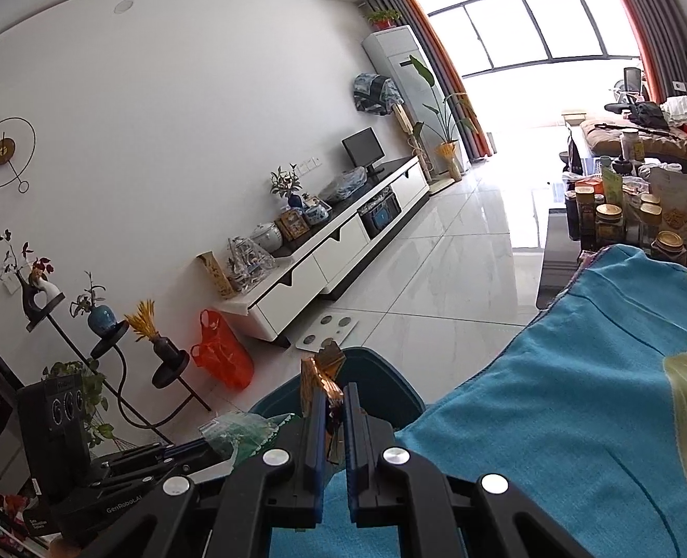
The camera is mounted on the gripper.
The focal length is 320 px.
How far away from the viewer does the gold wrapper at (321, 374) sit in cm?
Depth: 14 centimetres.
Estimate how far from the lens the spot at (121, 223) is. Answer in cm.
Maybe 140 centimetres.
Compute the depth of the orange bag at (220, 353) in camera coordinates. Answer in cm.
Estimated at 152 centimetres.
From the camera's point of view, is the spot at (159, 247) or the spot at (546, 142) farther away?
The spot at (546, 142), it's more distant.
